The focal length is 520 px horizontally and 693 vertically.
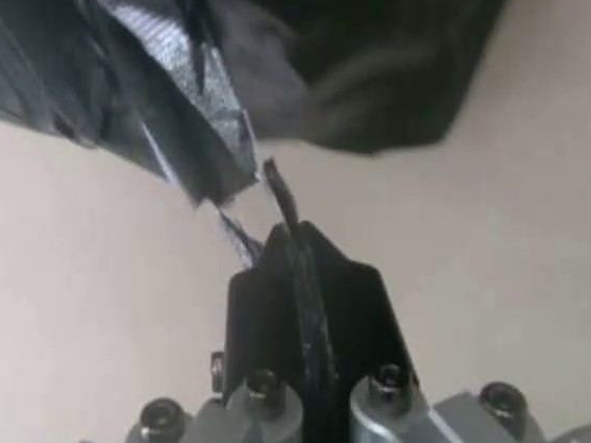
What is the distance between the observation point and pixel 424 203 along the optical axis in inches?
16.93

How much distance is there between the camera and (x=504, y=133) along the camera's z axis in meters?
0.396

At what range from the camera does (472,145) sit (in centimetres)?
40.1

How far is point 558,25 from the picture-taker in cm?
35.2

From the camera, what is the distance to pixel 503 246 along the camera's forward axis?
453 millimetres

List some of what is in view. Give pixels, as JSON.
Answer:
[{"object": "wrinkled trash bag", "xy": [166, 100]}]
